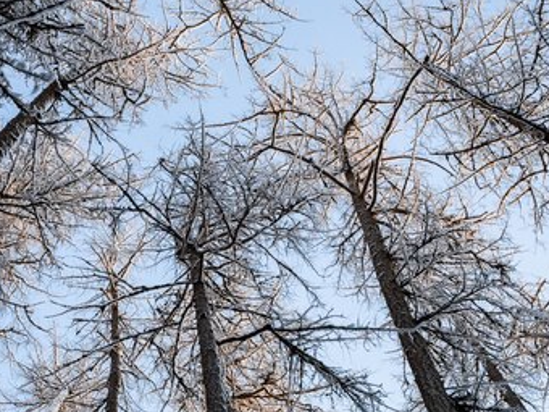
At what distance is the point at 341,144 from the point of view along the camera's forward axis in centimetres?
862

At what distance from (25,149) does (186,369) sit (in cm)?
353

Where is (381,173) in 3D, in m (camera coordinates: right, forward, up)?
(1.68, 9.83, 0.52)

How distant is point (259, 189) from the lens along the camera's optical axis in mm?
6108

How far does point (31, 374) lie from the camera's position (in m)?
7.86

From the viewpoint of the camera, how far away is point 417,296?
6880mm

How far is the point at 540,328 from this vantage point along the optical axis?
26.1ft

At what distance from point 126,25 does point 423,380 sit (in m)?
7.04

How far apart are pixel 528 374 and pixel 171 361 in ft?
12.4

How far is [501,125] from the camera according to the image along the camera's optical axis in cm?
769

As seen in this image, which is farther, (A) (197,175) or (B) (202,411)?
(B) (202,411)

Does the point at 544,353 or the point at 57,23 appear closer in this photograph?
the point at 57,23

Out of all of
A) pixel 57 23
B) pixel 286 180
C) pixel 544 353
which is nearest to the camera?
pixel 57 23

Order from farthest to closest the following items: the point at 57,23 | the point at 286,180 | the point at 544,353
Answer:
the point at 544,353 > the point at 286,180 > the point at 57,23

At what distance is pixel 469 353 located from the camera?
636 cm

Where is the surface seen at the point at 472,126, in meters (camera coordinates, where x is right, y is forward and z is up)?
(2.53, 8.16, 1.03)

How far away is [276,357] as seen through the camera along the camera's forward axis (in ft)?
27.2

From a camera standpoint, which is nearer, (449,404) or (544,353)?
(449,404)

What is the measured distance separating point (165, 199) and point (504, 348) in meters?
3.96

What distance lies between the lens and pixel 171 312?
6.80 meters

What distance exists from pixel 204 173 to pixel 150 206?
643mm

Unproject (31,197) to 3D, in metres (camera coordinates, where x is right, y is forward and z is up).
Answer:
(-3.00, 6.89, 0.10)

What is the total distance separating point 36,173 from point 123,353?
11.5 feet
